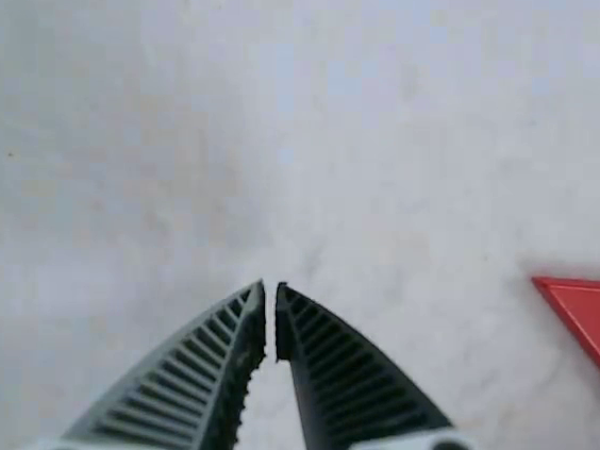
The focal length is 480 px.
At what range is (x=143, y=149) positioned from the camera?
139mm

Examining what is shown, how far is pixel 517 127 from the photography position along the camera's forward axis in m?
0.143

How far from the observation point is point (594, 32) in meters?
0.140

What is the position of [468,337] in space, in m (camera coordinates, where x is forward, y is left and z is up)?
(0.150, -0.052, -0.035)

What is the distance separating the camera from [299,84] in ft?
0.454

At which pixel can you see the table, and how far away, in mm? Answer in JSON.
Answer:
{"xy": [272, 86], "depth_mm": 138}

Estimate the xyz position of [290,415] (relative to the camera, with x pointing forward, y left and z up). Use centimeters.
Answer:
(15.0, 0.3, -5.9)

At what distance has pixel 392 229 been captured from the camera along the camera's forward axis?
14.5cm

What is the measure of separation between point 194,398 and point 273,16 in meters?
0.103

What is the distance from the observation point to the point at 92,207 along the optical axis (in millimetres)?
140

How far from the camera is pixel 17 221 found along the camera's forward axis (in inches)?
5.49

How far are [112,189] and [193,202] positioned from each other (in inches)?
0.93

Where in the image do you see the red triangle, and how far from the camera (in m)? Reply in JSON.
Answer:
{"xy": [596, 327], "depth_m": 0.150}

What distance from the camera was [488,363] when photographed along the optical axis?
0.151 meters

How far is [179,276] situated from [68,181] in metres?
0.042

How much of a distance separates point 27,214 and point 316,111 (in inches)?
3.52
